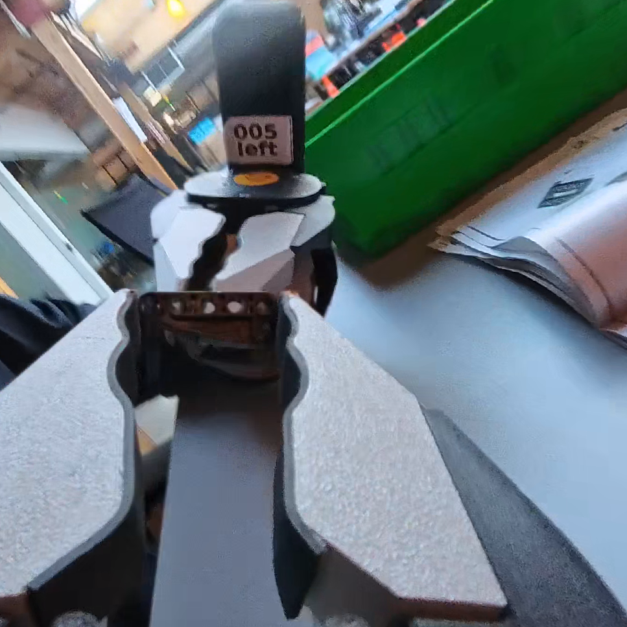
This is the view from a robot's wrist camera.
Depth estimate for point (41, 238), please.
In this image, the depth of point (41, 238) is roughly 452.8 centimetres.

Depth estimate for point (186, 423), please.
In this image, the depth of point (186, 423) is roughly 37.9 centimetres.

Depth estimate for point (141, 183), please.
In this image, the depth of point (141, 183) is roughly 160.5 centimetres.

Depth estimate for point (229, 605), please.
In this image, the depth of point (229, 605) is roughly 20.3 centimetres.

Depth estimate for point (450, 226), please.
In this image, the depth of point (450, 226) is roughly 38.6 centimetres.

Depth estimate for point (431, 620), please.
In this image, the depth of point (431, 620) is roughly 6.4 centimetres.

